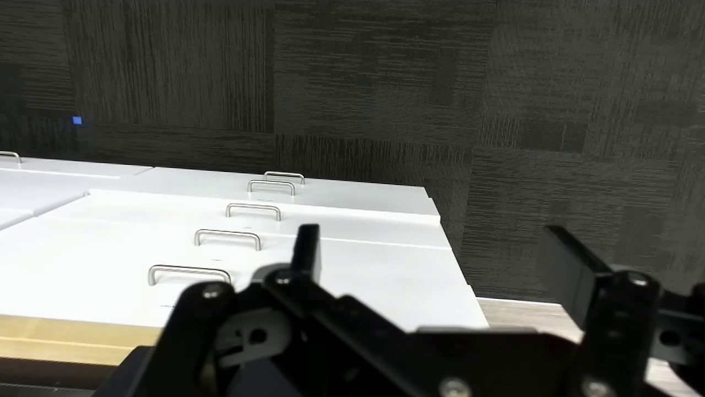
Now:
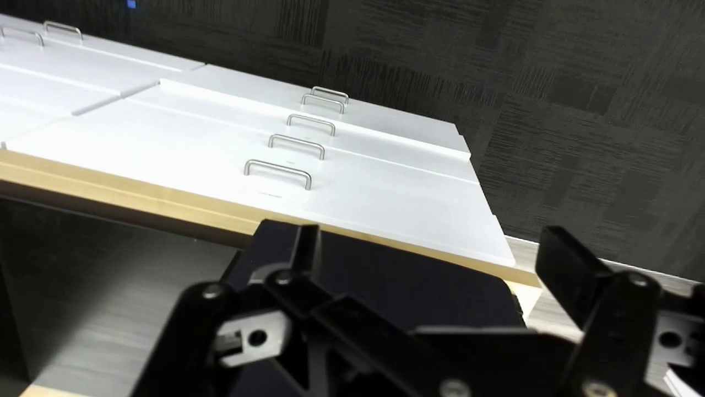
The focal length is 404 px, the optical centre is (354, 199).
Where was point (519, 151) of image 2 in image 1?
[502, 205]
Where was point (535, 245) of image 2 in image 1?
[547, 305]
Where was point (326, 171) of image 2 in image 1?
[261, 263]
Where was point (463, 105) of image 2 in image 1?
[431, 166]
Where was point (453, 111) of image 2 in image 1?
[422, 174]
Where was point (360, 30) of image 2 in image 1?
[310, 108]
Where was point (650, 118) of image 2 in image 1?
[631, 148]
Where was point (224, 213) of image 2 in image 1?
[101, 343]
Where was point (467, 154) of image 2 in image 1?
[436, 217]
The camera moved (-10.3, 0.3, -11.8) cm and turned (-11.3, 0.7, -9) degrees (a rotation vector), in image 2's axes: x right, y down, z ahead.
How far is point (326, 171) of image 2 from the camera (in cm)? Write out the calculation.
Same point in image 1: (261, 263)
Lens distortion: small
Corrected for the turn = (261, 263) rotated by (11.3, -0.7, 9) degrees = (254, 168)
Disparity in x = 254 - 326 = -72 px
Pixels from centre = 254 - 354 = -100 px
Depth = (focal length · move right - pixels from centre · move ahead) / disparity = (404 · (-10.3) - (-100) · (-11.8)) / (-72) = (-4161.2 - 1180) / (-72) = -5341.2 / (-72) = 74.2 cm
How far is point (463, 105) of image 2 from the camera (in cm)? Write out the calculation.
Same point in image 1: (431, 166)
Lens distortion: small
Corrected for the turn = (431, 166) rotated by (11.3, -0.7, 9) degrees = (439, 97)
Disparity in x = 439 - 463 = -24 px
Pixels from centre = 439 - 354 = 85 px
Depth = (focal length · move right - pixels from centre · move ahead) / disparity = (404 · (-10.3) - 85 · (-11.8)) / (-24) = (-4161.2 - (-1003)) / (-24) = -3158.2 / (-24) = 131.6 cm
